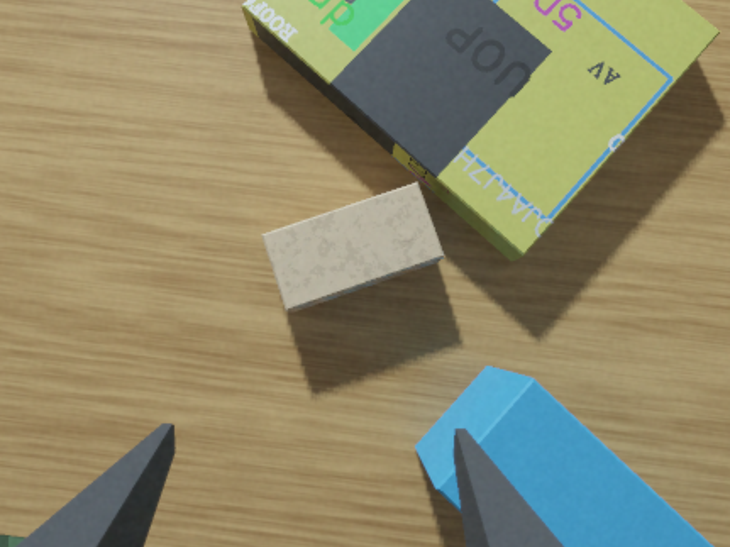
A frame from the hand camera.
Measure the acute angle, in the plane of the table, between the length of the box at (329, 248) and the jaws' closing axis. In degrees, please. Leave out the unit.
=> 20
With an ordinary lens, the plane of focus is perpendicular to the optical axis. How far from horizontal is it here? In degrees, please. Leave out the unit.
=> 5
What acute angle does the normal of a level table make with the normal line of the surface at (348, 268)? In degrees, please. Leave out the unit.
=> 0
